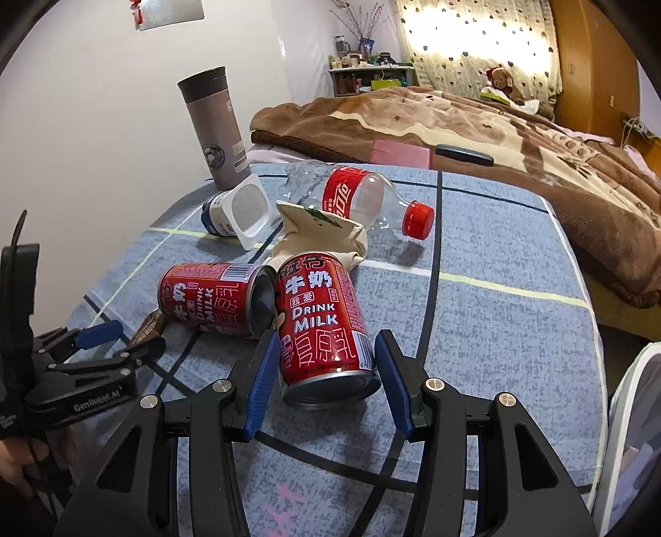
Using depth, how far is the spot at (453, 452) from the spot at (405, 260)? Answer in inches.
6.8
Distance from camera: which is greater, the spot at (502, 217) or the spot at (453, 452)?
spot at (502, 217)
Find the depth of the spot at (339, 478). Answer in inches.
4.0
